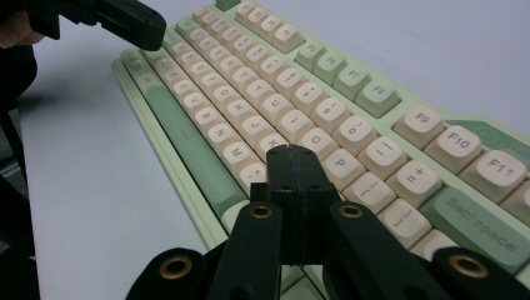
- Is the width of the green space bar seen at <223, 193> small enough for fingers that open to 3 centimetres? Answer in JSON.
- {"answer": true}
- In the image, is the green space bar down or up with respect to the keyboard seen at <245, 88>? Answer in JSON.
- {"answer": "down"}
